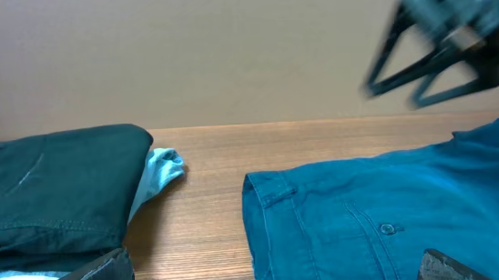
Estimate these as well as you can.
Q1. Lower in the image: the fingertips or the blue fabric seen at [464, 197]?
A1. The fingertips.

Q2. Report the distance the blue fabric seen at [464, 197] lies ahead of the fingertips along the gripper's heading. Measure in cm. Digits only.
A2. 19.5

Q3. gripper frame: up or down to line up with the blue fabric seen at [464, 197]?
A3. down

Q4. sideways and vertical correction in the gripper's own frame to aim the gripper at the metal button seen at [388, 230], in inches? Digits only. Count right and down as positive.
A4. +4.1, +4.3

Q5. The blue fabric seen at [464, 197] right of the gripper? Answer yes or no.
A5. Yes.

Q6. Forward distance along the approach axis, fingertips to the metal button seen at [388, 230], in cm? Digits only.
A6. 14.9

